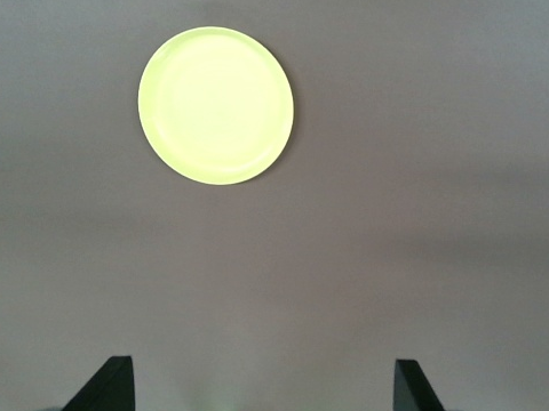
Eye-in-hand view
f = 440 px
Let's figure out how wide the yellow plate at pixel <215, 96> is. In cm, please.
approximately 18.6 cm
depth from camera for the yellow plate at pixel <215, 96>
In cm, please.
approximately 53.7 cm
